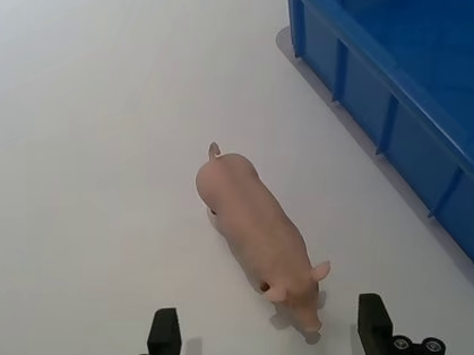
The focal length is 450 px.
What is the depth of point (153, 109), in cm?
29.3
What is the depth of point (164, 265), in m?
0.231
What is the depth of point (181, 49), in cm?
32.2
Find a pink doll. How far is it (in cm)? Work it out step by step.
Pixel: (252, 223)
Opposite edges: (204, 163), (318, 310)
Size in pixels = sqrt((318 - 204)**2 + (310 - 163)**2) = 186 px
True size ~ 8.5 cm
Depth = focal length * true size / size in pixels = 450 * 8.5 / 186 = 20.6 cm
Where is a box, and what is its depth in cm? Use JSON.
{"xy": [399, 135], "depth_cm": 22.5}
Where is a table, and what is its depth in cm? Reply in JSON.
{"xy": [37, 128], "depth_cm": 29.2}
